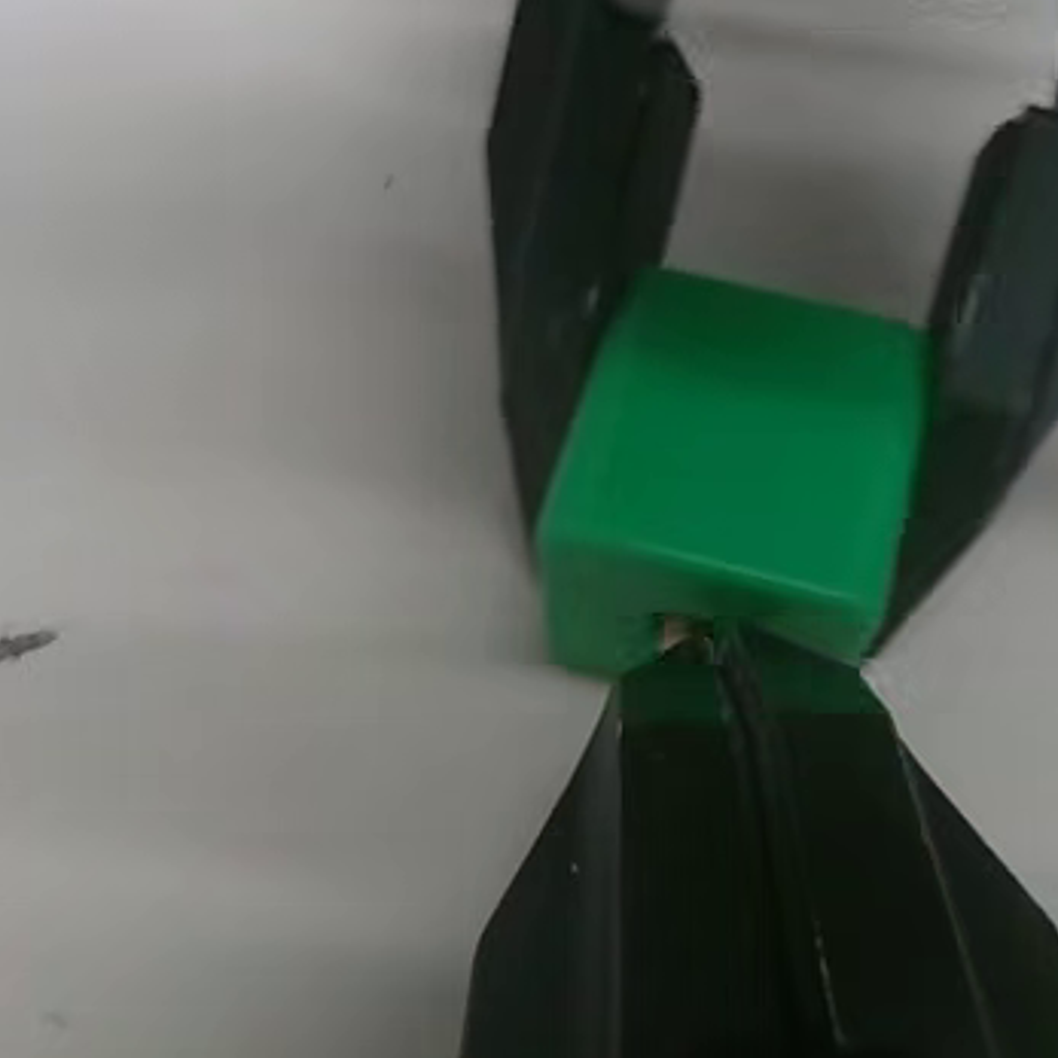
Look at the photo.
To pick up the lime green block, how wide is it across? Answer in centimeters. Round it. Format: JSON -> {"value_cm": 3}
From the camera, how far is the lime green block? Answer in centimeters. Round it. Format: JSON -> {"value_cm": 10}
